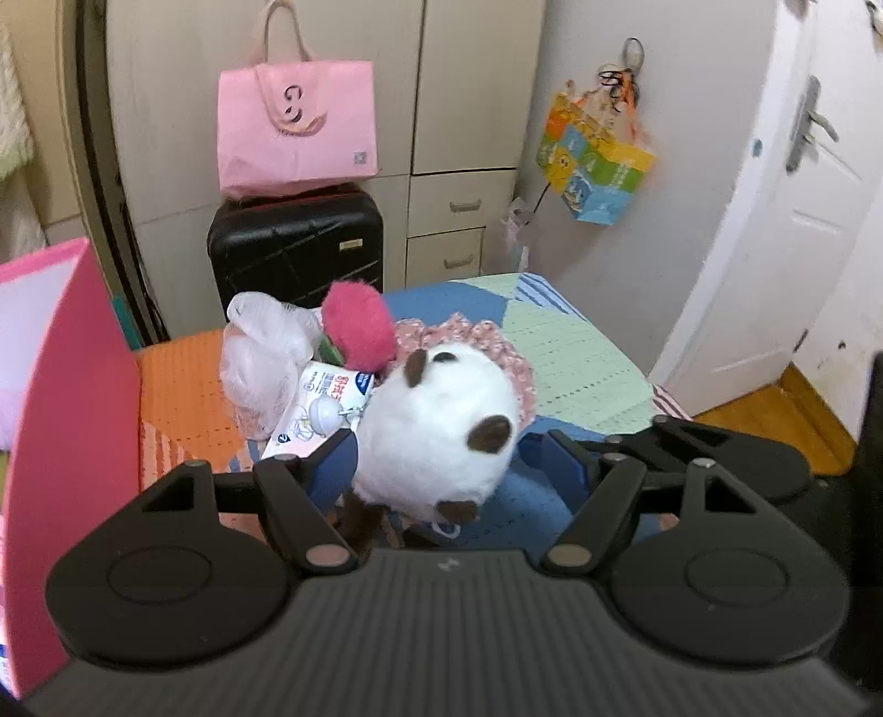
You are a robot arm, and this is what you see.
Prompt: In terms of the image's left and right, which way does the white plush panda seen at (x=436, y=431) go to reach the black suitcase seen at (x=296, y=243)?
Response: left

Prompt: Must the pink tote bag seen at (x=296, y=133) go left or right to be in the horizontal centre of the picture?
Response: right

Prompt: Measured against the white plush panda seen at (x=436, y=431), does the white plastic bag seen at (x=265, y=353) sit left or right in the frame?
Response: left

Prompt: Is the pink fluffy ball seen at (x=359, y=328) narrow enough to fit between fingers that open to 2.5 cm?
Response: no

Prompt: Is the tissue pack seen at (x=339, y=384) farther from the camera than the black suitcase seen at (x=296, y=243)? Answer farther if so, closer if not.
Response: closer

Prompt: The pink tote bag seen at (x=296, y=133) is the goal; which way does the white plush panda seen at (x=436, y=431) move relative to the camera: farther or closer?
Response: farther

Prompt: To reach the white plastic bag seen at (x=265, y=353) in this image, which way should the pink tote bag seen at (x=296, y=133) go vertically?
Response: down

